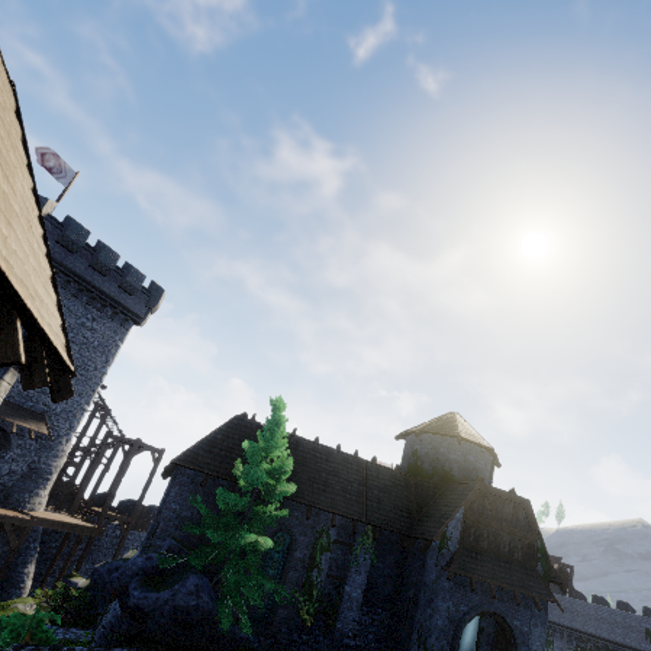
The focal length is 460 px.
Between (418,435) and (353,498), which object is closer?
(353,498)

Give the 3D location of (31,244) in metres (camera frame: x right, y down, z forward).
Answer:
(-3.86, -1.07, 6.51)

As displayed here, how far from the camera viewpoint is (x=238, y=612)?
727 inches

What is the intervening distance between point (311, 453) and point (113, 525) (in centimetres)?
2492

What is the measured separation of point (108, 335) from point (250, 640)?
76.0 ft

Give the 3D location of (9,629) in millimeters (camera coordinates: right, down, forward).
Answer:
(-10027, 9799, 15826)

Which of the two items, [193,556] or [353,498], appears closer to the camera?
[193,556]

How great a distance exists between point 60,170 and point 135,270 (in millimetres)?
7872

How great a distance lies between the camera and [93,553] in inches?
1525

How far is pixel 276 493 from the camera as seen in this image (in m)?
19.3

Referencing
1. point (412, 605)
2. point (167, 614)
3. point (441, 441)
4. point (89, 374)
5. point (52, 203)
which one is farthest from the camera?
point (89, 374)

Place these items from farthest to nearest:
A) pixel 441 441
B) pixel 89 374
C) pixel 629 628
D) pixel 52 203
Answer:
pixel 629 628, pixel 89 374, pixel 52 203, pixel 441 441

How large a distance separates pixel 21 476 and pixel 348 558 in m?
21.5

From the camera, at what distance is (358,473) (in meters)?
24.8

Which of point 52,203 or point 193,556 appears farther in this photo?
point 52,203

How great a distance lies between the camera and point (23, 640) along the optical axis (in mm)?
15844

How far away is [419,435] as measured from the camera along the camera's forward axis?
2731cm

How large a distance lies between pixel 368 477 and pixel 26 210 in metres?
21.7

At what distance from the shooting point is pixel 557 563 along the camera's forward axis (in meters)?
49.5

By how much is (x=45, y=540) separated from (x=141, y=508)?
8967mm

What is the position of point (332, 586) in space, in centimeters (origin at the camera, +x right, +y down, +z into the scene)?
(47, 1222, 2172)

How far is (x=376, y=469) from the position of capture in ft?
83.9

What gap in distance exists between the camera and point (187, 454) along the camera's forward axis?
21.5 meters
